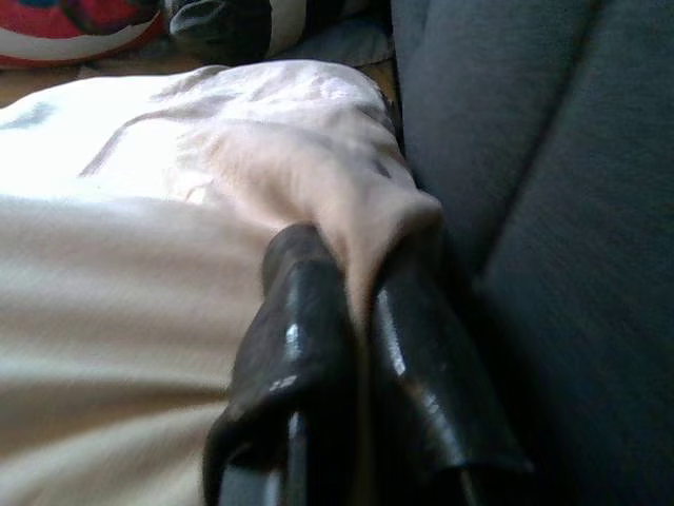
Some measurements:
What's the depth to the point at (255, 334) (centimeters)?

6.0 centimeters

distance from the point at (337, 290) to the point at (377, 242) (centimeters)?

1.2 centimeters

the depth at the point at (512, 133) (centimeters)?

15.2 centimeters

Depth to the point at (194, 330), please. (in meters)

0.088 meters

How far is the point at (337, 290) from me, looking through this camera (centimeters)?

6.2 centimeters

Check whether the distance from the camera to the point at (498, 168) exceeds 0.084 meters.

yes

